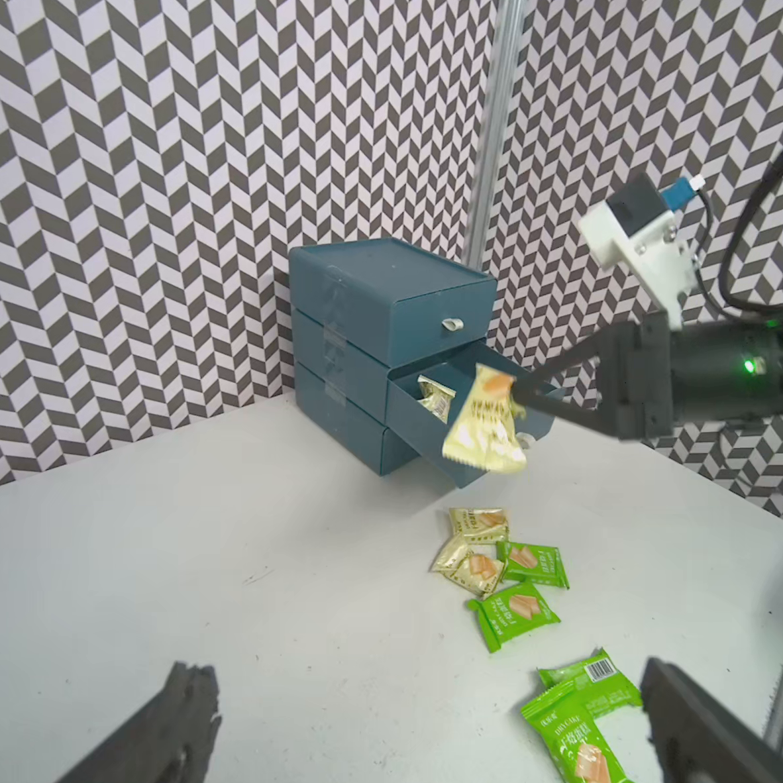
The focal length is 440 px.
Q: Along the approach axis, how far is the top drawer at x=406, y=305 ahead of the jaws (cm)?
A: 43.5cm.
Q: gripper pushed 20cm where it points... still short of the yellow packet at x=481, y=525?
A: Yep.
